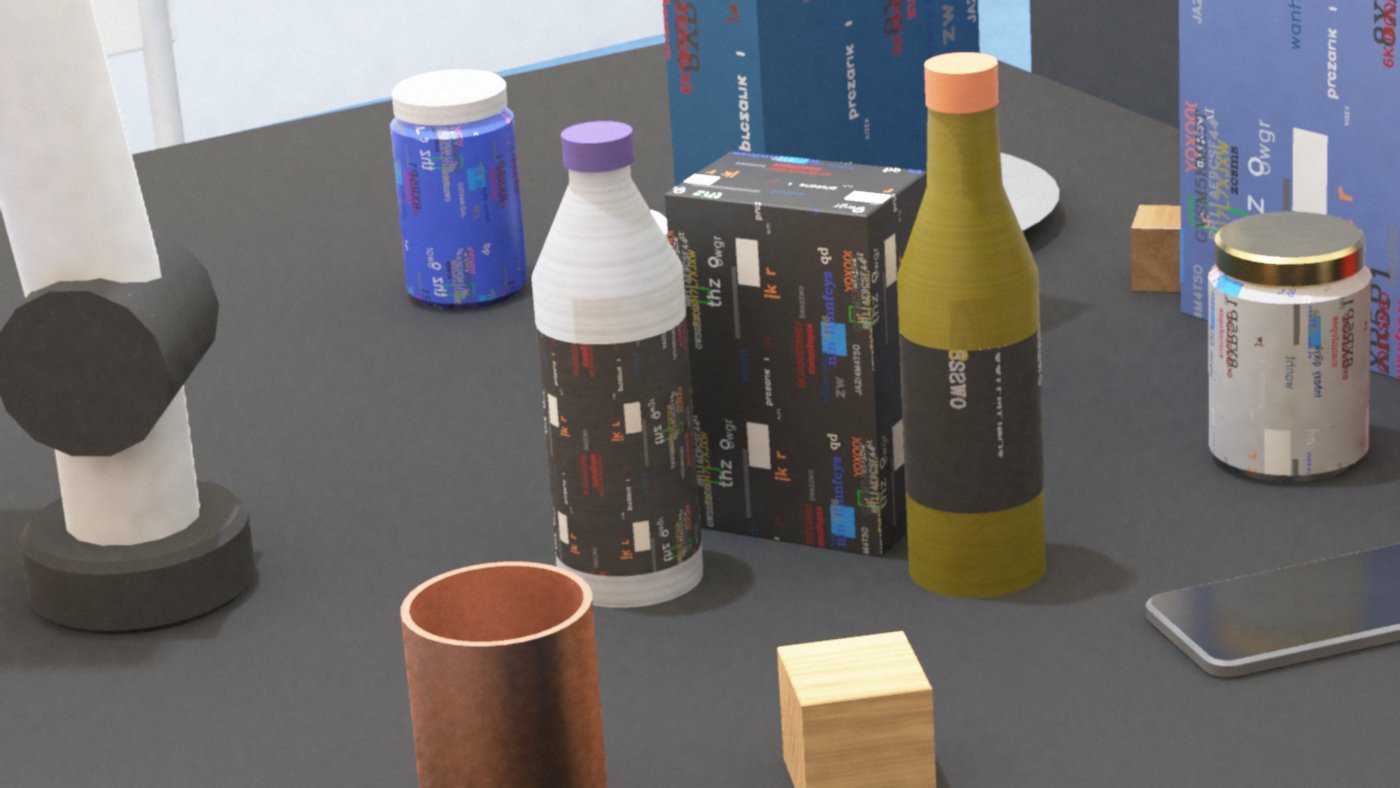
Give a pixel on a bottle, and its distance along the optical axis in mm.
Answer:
(616, 383), 1359 mm

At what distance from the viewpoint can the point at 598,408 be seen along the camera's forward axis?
1.36 meters

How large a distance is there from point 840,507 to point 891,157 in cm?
24.0

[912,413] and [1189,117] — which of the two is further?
[1189,117]

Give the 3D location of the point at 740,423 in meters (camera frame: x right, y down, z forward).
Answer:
(0.018, 0.013, 1.439)

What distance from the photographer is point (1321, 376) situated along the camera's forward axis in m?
1.45

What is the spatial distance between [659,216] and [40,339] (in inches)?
20.30

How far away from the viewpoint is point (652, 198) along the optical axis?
1919 millimetres

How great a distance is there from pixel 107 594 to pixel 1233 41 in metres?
0.62

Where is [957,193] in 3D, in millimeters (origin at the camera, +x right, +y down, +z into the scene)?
(107, -83, 1333)

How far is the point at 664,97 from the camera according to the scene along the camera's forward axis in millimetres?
2112

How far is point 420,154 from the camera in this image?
1725 millimetres

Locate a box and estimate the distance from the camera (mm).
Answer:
(797, 346), 1410 mm

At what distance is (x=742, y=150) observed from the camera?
1532 millimetres

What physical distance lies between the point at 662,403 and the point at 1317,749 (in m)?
0.32

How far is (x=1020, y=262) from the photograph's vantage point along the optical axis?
134.3cm

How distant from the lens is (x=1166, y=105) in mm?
2267

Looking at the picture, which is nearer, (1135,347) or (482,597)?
(482,597)

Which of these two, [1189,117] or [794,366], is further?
[1189,117]
